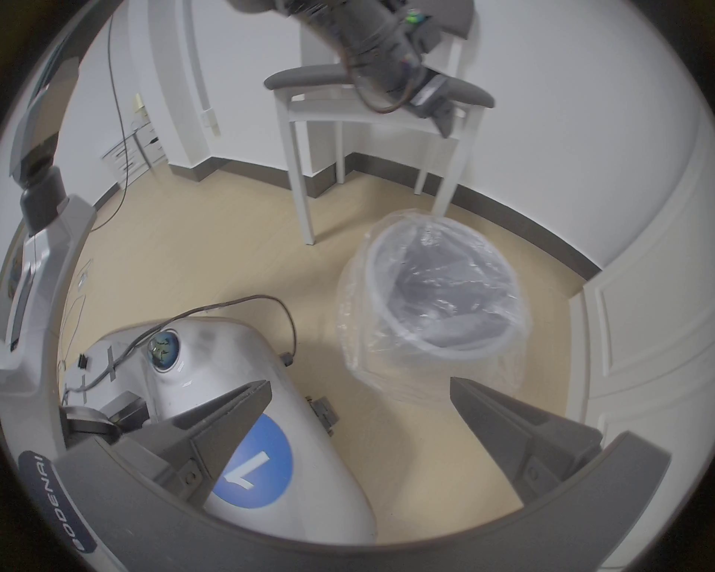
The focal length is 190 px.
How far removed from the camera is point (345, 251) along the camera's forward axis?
0.570m

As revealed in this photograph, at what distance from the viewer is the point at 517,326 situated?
205 millimetres

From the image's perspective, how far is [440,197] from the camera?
0.369 meters

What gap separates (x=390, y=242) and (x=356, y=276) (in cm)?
7.2

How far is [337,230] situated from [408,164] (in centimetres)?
42.8

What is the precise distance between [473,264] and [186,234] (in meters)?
0.991

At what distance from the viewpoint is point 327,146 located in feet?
1.991

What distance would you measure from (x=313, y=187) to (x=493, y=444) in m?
0.787

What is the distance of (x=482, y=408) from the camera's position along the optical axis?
0.207ft

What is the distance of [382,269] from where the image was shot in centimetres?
26.1

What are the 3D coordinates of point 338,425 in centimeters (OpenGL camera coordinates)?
(-3.9, -28.1, -34.2)

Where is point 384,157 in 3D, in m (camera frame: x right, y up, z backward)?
(0.114, 0.551, -0.715)

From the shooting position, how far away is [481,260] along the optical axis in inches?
11.02

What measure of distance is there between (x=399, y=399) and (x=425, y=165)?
759 mm

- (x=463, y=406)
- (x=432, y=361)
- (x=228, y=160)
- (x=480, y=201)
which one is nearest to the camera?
(x=463, y=406)

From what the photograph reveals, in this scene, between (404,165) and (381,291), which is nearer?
(381,291)

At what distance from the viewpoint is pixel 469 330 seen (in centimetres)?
23.5

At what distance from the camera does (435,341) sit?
0.728ft

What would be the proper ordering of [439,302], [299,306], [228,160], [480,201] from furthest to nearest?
1. [228,160]
2. [480,201]
3. [299,306]
4. [439,302]

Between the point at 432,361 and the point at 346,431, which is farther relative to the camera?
the point at 346,431

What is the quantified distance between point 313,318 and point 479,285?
363mm

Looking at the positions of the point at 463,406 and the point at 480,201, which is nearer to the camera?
the point at 463,406

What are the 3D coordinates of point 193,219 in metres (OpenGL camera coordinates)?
(-0.736, 0.306, -0.670)
